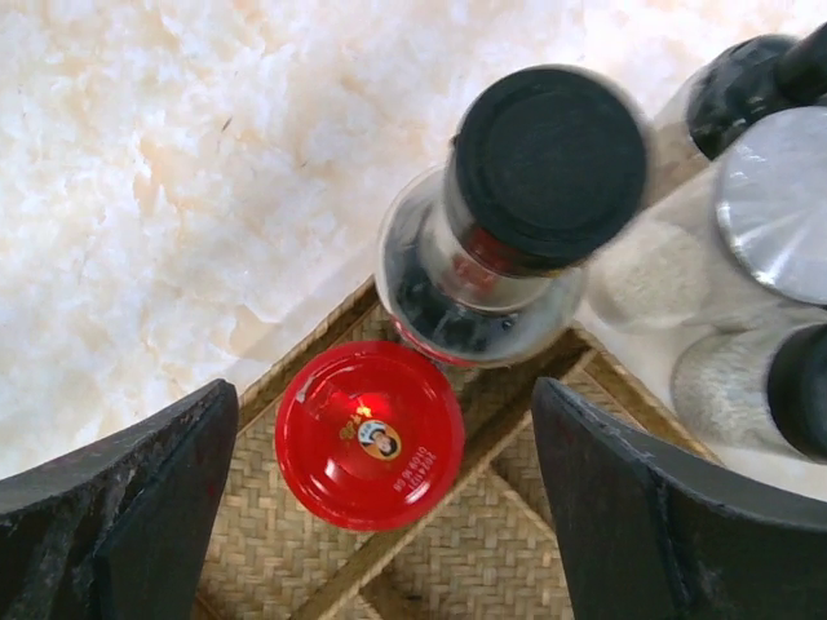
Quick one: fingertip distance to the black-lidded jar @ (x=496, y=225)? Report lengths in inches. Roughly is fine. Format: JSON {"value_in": 3}
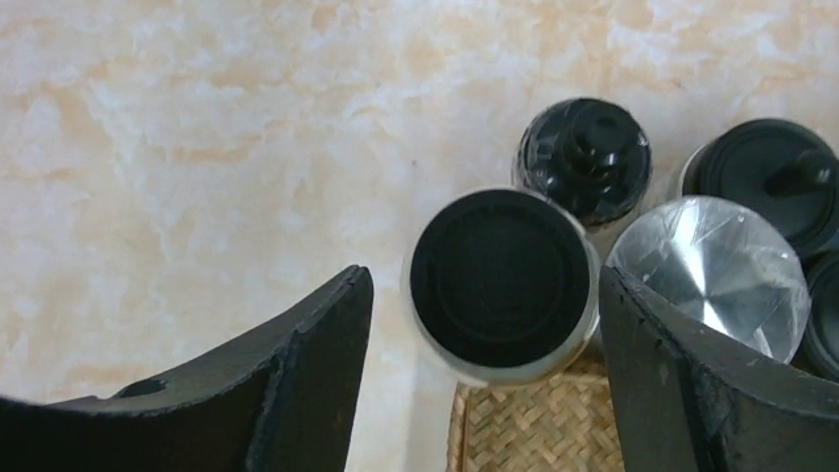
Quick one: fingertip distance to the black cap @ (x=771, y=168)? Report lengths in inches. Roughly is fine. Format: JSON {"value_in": 6}
